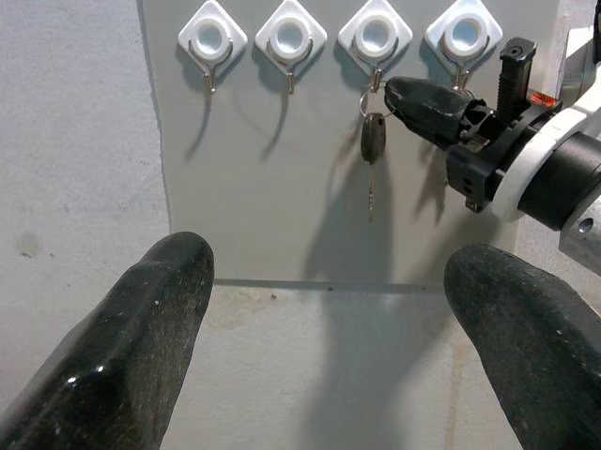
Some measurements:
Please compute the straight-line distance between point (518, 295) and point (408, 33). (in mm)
Roughly 251mm in a straight line.
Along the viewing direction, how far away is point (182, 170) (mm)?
Approximately 318mm.
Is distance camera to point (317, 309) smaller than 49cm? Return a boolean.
True
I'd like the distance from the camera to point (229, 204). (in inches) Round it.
Looks like 13in.
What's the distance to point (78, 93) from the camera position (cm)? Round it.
Estimated at 31cm.
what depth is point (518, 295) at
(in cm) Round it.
About 7cm from the camera.
